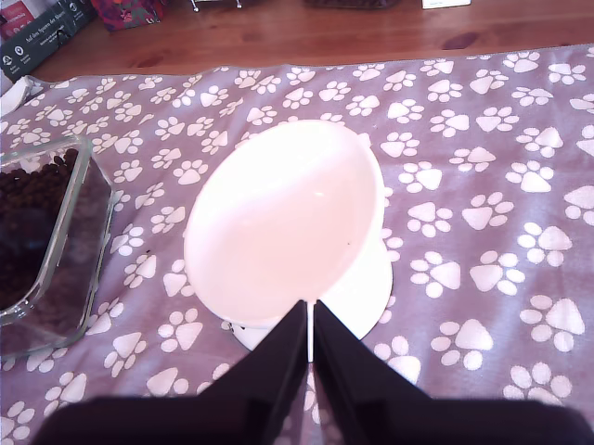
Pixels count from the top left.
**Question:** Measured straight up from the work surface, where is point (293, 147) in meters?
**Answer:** 0.077 meters

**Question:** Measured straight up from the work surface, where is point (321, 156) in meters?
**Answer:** 0.073 meters

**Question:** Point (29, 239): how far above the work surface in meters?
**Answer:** 0.051 meters

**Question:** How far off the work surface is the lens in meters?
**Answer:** 0.244 meters

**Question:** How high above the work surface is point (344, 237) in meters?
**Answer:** 0.048 meters

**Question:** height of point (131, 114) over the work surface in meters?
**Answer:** 0.000 meters

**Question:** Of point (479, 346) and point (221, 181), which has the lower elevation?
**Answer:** point (479, 346)

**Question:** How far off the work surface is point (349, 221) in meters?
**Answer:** 0.056 meters

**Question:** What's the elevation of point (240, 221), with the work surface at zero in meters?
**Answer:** 0.046 meters

